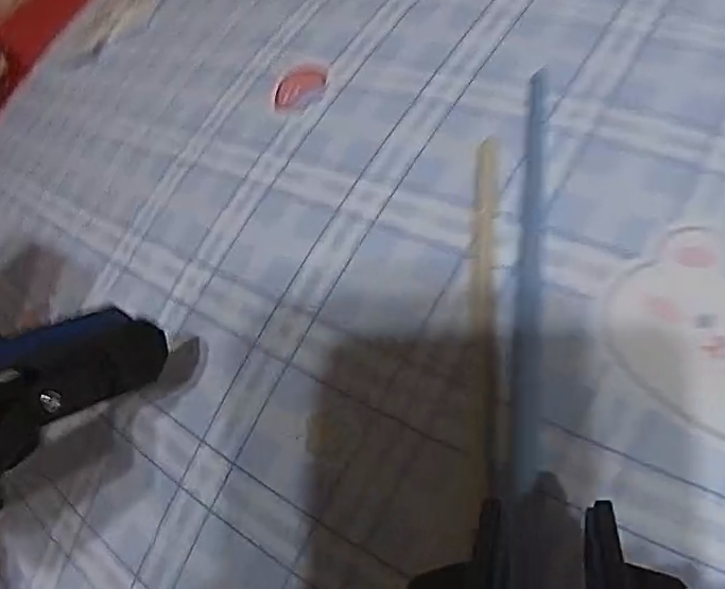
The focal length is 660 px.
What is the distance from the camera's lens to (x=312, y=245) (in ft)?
0.704

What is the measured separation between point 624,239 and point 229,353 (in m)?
0.127

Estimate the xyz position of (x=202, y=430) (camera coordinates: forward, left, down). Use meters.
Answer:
(0.201, 0.052, 0.041)

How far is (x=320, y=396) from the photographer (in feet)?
0.612

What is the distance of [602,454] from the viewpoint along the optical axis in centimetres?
14.3

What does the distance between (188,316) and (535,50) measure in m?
0.152

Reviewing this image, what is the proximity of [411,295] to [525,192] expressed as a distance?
0.045m

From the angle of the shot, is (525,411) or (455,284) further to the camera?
(455,284)

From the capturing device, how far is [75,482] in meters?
0.221

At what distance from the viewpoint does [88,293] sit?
0.263m

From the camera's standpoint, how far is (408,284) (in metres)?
0.190

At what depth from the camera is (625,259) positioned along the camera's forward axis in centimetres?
16.3

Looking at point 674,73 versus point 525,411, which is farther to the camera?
point 674,73

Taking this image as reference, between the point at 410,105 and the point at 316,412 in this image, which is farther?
the point at 410,105

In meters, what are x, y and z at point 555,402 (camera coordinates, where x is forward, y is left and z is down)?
(0.154, -0.047, 0.027)

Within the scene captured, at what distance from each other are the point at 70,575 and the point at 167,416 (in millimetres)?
71

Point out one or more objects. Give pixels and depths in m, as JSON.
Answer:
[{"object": "blue chopstick", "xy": [532, 283], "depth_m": 0.172}]

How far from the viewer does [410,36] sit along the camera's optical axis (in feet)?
0.811
